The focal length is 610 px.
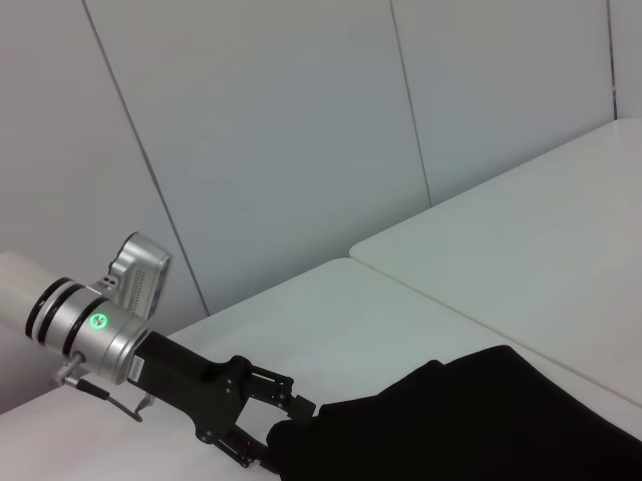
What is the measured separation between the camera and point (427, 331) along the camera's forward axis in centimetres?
63.6

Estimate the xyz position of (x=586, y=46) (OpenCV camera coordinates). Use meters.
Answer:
(0.416, -0.315, 0.986)

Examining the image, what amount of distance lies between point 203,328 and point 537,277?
41.3 centimetres

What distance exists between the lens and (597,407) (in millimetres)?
479

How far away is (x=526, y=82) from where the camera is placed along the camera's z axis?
966 mm

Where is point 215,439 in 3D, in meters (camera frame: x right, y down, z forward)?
(-0.089, 0.157, 0.485)

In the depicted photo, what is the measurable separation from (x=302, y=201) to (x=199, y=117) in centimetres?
18.9

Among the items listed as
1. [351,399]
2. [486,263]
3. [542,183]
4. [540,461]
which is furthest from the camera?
[542,183]

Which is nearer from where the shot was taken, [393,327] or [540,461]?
[540,461]

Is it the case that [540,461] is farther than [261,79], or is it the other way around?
[261,79]

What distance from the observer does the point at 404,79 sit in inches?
34.65

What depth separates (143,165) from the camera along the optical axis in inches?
30.40

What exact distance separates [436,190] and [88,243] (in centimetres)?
52.0

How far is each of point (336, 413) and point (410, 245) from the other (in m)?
0.34

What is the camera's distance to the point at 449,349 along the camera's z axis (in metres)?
0.60

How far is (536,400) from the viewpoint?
497mm

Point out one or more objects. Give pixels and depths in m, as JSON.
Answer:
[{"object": "shirt", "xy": [480, 422], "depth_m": 0.492}]

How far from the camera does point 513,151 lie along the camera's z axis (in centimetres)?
100.3
